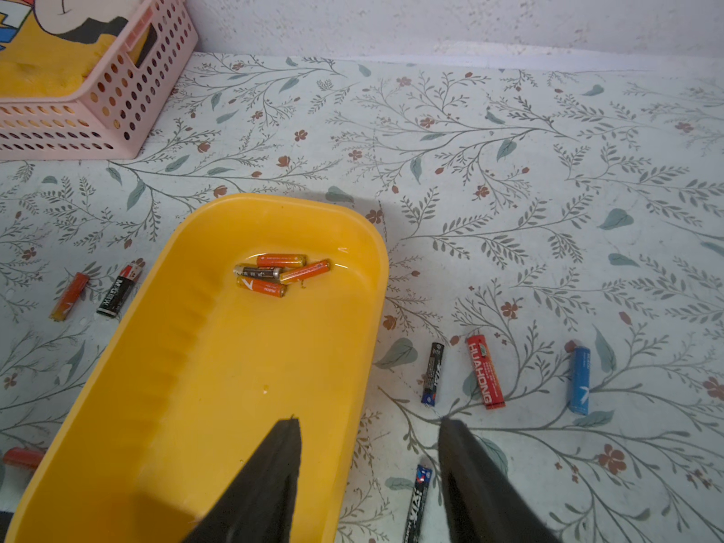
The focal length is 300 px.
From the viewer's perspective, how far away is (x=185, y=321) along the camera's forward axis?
0.778ft

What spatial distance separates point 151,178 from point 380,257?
0.31 meters

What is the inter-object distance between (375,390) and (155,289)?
170 millimetres

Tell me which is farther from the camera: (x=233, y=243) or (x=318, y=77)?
(x=318, y=77)

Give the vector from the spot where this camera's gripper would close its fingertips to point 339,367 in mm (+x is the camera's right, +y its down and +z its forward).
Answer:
(-20, 20, 142)

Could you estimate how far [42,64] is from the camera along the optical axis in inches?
12.91

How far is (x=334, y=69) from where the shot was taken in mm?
405

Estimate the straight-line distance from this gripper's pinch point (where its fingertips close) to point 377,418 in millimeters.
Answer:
136

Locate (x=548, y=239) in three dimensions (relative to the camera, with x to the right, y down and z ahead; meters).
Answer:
(0.167, -0.027, 0.266)

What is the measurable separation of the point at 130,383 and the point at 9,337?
7.60 inches

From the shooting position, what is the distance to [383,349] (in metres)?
0.24

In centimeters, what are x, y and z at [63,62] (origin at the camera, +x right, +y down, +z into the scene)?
(-31.7, -20.6, 32.4)

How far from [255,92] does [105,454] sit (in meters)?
0.39

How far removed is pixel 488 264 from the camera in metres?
0.26

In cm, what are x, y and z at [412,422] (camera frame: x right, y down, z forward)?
(3.6, 10.1, 21.8)

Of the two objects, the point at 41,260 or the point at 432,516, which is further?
the point at 41,260

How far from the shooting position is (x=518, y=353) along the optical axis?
23.0 cm

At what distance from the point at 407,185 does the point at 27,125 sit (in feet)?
1.35

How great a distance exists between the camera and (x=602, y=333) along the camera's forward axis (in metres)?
0.23

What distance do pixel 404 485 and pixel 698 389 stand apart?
0.21 m

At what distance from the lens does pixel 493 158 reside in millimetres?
312

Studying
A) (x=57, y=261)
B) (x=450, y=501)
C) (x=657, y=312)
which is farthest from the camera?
(x=57, y=261)

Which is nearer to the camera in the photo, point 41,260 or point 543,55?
point 41,260

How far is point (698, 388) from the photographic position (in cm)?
20.7

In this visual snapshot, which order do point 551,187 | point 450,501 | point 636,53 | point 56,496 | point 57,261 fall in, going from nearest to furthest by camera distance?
1. point 450,501
2. point 56,496
3. point 551,187
4. point 57,261
5. point 636,53

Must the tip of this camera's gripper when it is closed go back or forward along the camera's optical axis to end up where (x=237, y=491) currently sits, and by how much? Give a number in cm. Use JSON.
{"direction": "back", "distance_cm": 2.9}

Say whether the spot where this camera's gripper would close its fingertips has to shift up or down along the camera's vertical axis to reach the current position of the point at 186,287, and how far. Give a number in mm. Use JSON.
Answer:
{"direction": "up", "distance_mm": 38}
